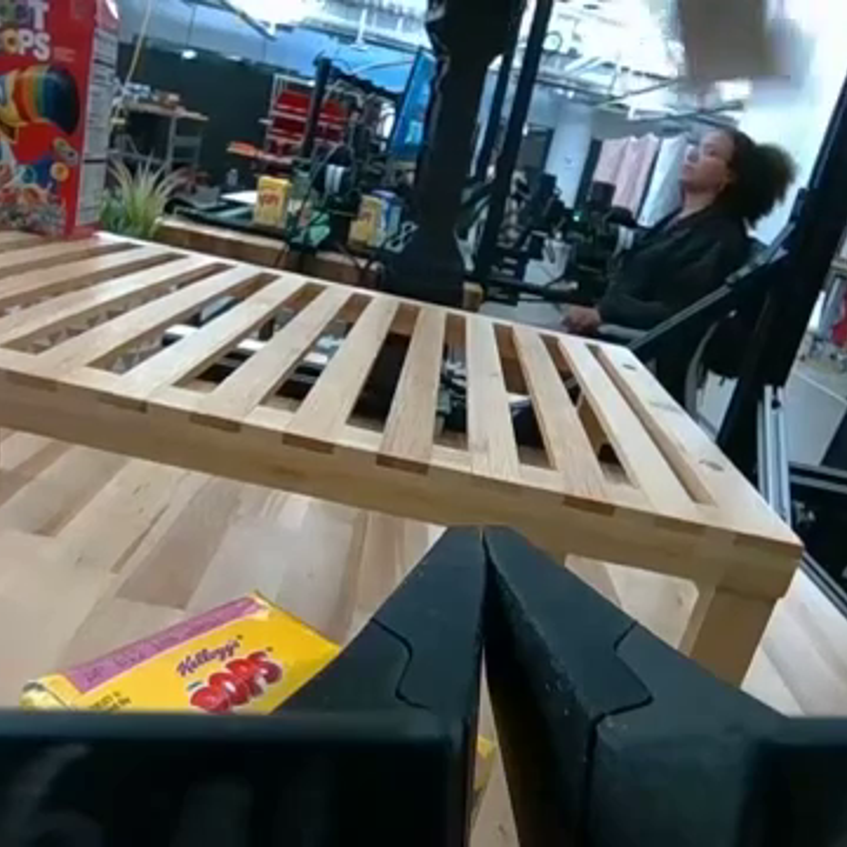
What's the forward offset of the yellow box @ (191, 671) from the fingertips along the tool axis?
0.059 m
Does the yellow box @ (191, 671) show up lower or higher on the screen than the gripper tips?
lower
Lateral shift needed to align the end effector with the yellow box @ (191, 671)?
left by 0.066 m
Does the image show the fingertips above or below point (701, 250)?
below
